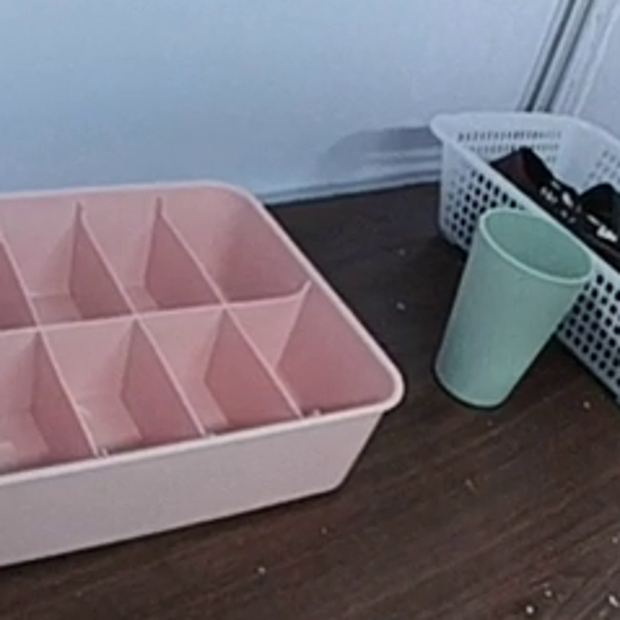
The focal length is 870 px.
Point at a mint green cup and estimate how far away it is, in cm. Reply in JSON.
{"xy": [512, 335], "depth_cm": 57.3}
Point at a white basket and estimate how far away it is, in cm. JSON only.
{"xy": [616, 330], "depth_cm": 63.5}
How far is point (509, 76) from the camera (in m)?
0.93
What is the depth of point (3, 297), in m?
0.56
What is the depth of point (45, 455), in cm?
48.9
